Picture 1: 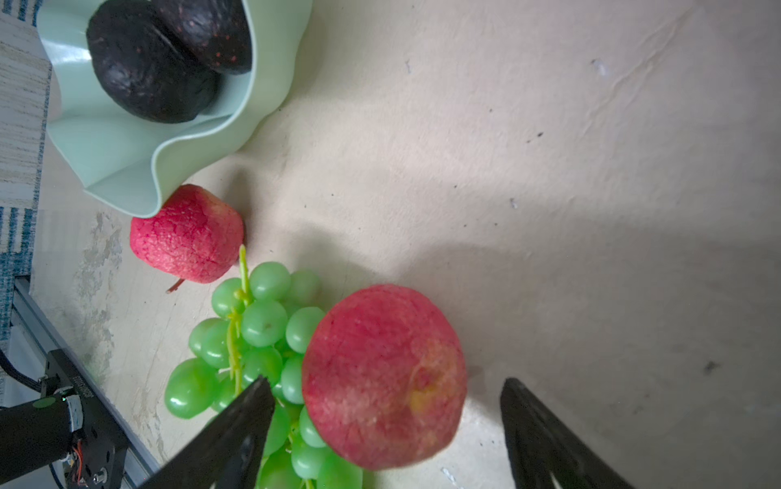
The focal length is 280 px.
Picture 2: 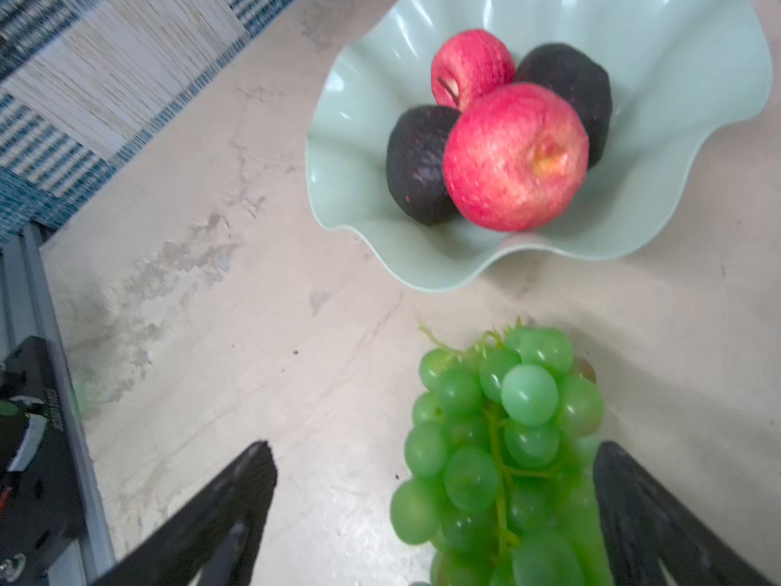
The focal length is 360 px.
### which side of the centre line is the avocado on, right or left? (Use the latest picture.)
Right.

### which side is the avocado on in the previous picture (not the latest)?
Left.

